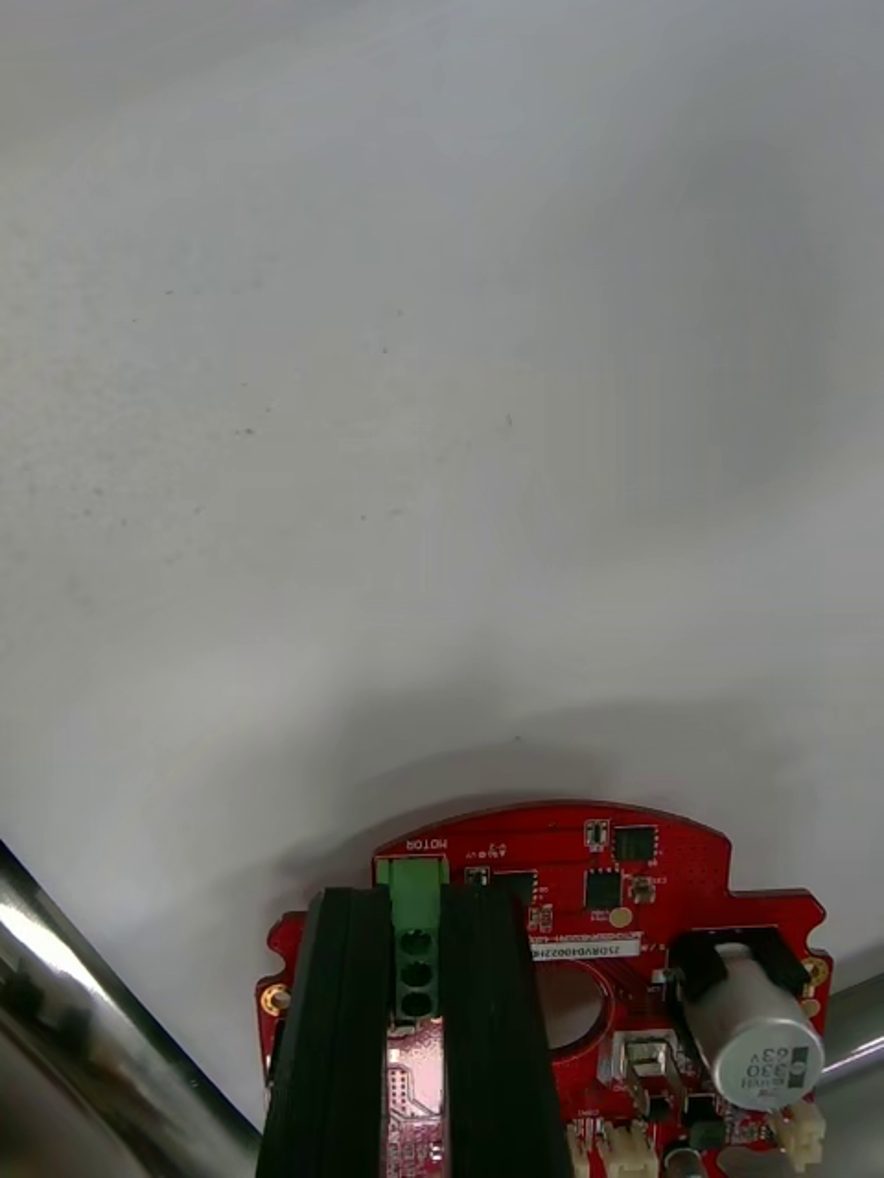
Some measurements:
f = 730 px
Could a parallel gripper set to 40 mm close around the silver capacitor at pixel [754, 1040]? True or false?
True
